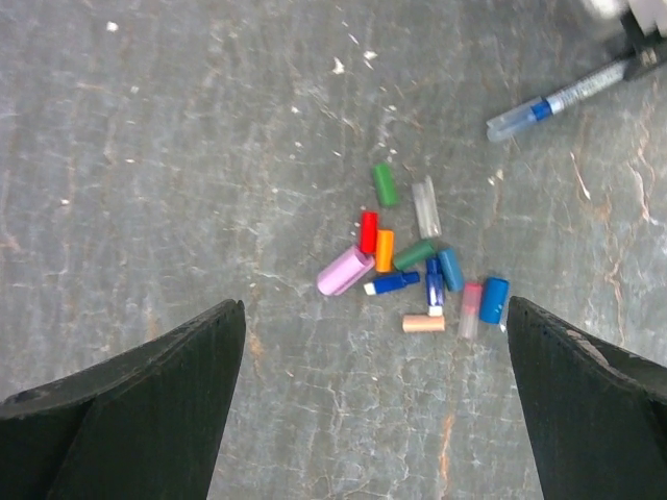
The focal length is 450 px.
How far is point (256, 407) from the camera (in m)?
0.381
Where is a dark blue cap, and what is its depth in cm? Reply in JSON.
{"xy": [433, 265], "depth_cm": 32.8}
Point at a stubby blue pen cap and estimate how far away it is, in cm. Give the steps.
Position in the image: (494, 297)
Edges: (489, 322), (498, 278)
Apparent size = √((498 - 489)² + (322 - 278)²) = 45 px
Real size ≈ 3.2 cm
Depth = focal length × real size / apparent size = 450 × 3.2 / 45 = 32.0 cm
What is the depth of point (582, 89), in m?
0.292
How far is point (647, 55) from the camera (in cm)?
25.1
